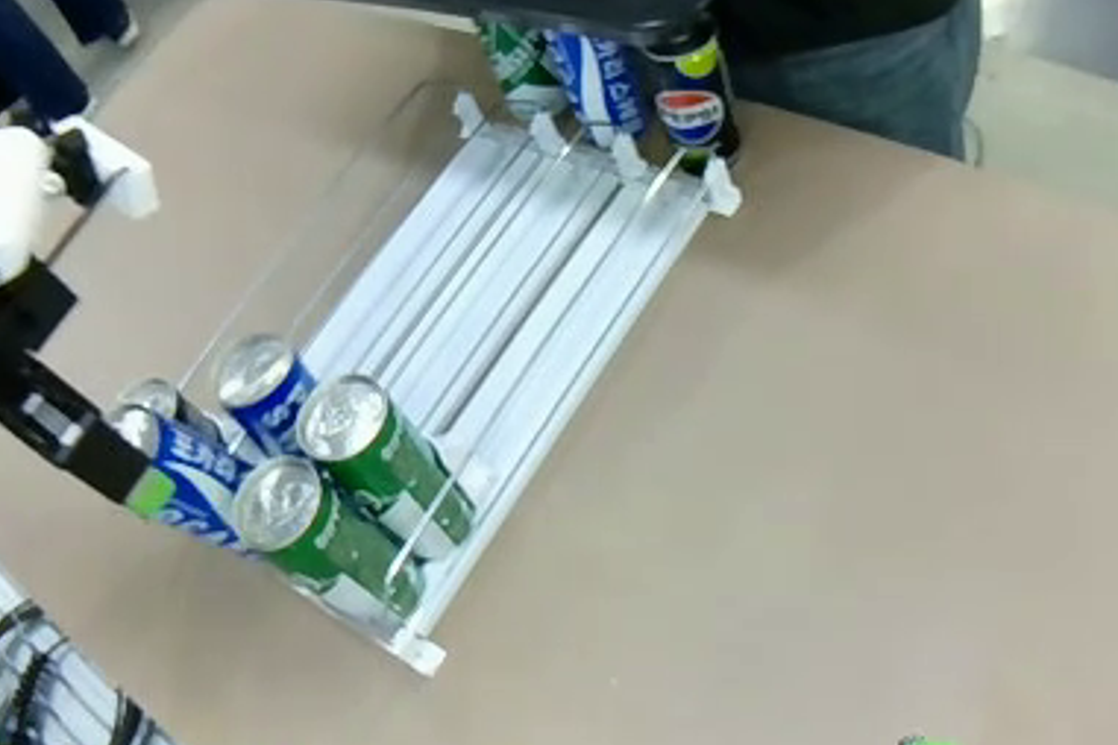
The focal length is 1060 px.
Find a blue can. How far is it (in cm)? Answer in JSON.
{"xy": [265, 385], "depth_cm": 55.0}
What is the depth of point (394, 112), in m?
0.857
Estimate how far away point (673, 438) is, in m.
0.638
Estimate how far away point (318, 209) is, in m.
0.821
